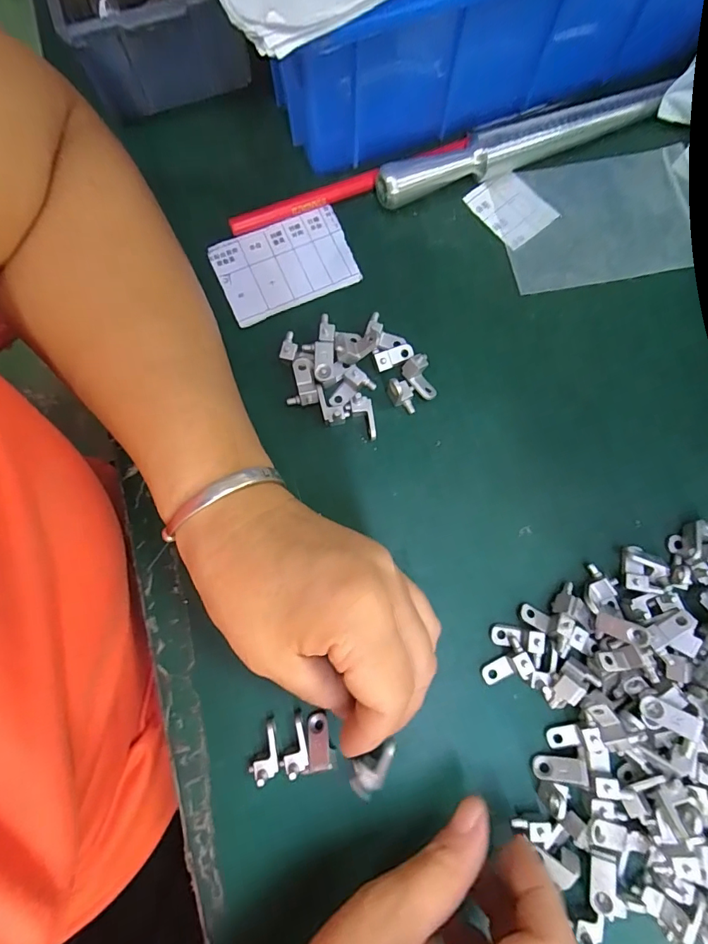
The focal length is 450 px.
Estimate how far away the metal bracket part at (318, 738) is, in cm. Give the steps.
Edges: (318, 710), (321, 772)
Real size across the view ≈ 2.9 cm
Size in pixels = sqrt((321 - 318)^2 + (772 - 710)^2) = 62 px
Depth = focal length * real size / size in pixels = 450 * 2.9 / 62 = 21.0 cm
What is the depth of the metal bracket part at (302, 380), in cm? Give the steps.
Edges: (307, 356), (302, 407)
Real size across the view ≈ 2.7 cm
Size in pixels = sqrt((307 - 302)^2 + (407 - 356)^2) = 51 px
Depth = focal length * real size / size in pixels = 450 * 2.7 / 51 = 23.8 cm
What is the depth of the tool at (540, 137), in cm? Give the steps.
Edges: (375, 191), (661, 99)
Real size across the view ≈ 17.5 cm
Size in pixels = sqrt((661 - 375)^2 + (191 - 99)^2) = 300 px
Depth = focal length * real size / size in pixels = 450 * 17.5 / 300 = 26.2 cm
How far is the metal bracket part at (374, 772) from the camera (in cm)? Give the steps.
Edges: (348, 775), (396, 750)
Real size across the view ≈ 2.4 cm
Size in pixels = sqrt((396 - 348)^2 + (775 - 750)^2) = 54 px
Depth = focal length * real size / size in pixels = 450 * 2.4 / 54 = 20.0 cm
